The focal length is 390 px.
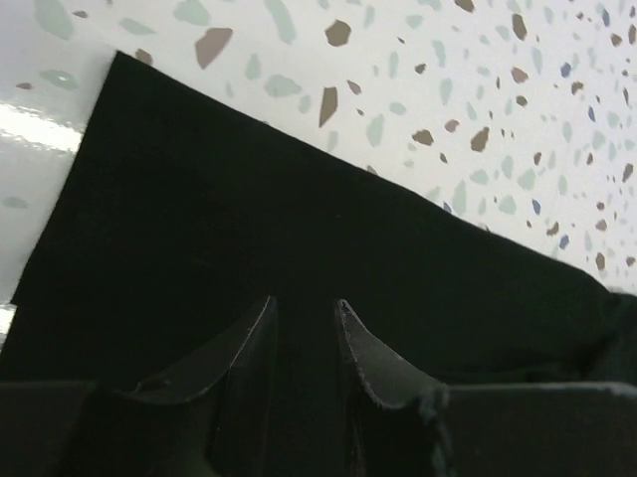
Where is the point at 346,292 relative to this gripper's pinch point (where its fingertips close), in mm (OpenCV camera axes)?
(22, 9, 105)

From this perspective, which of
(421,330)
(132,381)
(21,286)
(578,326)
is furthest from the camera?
(578,326)

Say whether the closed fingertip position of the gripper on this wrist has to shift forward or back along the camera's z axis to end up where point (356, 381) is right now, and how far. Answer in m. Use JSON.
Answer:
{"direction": "back", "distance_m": 0.074}

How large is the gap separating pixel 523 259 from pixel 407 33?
0.21 m

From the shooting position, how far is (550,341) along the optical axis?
35.4 cm

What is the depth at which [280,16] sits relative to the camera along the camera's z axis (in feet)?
0.72

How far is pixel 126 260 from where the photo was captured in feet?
0.63

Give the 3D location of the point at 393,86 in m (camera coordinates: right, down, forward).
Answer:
(0.046, -0.105, 0.261)

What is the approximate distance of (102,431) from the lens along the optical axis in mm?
38

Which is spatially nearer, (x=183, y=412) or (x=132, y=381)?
(x=183, y=412)

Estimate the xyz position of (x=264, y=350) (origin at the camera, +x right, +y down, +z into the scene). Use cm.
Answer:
(-1.9, 3.4, 12.0)

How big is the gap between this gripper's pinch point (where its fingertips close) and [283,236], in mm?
87

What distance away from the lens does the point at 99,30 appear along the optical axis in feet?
0.59

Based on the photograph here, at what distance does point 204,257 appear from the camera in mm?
210

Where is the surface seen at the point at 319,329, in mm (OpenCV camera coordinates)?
(-3, 56, 246)

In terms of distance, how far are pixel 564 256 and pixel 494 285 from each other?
10.8cm

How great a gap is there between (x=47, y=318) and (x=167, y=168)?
0.09m

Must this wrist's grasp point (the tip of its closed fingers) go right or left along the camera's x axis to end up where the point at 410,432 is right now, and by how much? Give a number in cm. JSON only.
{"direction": "right", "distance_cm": 1.8}

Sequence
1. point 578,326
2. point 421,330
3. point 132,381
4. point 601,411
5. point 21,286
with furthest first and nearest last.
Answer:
point 578,326, point 421,330, point 132,381, point 21,286, point 601,411

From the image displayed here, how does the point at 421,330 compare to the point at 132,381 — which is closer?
the point at 132,381

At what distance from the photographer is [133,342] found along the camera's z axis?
0.645 feet

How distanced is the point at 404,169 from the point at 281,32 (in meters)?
0.12

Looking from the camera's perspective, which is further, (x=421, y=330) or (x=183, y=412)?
(x=421, y=330)

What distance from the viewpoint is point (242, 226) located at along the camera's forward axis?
21.7 cm

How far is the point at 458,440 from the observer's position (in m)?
0.03

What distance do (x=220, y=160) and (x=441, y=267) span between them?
177mm

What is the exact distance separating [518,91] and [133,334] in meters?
0.33
